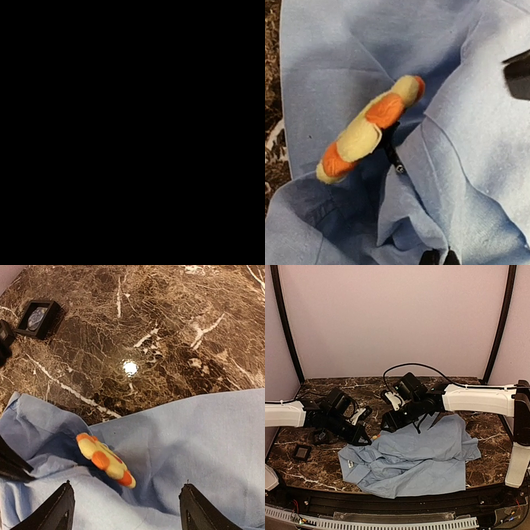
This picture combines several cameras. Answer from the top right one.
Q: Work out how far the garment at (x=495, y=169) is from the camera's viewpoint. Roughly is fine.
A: roughly 4in
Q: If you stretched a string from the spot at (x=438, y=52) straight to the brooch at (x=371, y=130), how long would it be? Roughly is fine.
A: roughly 4in
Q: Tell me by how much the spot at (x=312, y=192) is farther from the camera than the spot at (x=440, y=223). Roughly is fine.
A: roughly 1in
